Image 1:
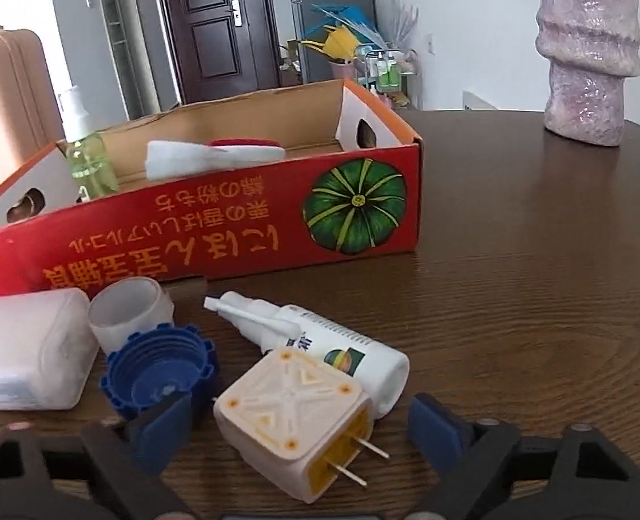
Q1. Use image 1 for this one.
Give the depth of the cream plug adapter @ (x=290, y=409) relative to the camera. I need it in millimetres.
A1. About 122 millimeters.

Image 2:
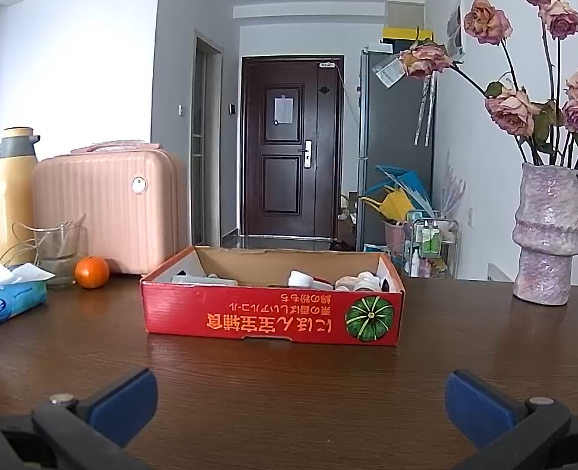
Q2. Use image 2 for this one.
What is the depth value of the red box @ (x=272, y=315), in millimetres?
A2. Its depth is about 527 millimeters.

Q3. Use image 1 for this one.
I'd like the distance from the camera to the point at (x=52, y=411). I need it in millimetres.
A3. Roughly 176 millimeters.

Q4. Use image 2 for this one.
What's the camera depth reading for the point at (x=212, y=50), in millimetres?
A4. The depth is 4110 millimeters.

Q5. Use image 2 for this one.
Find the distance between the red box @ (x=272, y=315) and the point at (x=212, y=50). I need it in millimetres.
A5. Somewhere around 4143 millimeters.

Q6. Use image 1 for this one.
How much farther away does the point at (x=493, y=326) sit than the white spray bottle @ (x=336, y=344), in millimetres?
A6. Depth difference is 38 millimeters.

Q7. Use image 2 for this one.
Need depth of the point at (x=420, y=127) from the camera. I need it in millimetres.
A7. Roughly 3132 millimeters.

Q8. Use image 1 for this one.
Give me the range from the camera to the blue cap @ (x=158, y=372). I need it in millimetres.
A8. The depth is 182 millimeters.

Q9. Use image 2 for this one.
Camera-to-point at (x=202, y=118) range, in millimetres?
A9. Estimated at 4305 millimeters.

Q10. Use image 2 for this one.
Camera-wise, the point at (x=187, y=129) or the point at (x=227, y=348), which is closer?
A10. Pretty sure it's the point at (x=227, y=348).

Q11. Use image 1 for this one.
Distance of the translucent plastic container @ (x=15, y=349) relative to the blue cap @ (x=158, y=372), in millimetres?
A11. My estimate is 75 millimeters.

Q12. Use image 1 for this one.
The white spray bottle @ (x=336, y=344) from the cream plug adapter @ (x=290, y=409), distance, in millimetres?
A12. It's about 44 millimeters.

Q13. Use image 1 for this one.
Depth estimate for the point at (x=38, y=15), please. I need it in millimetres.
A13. Maybe 1905 millimeters.

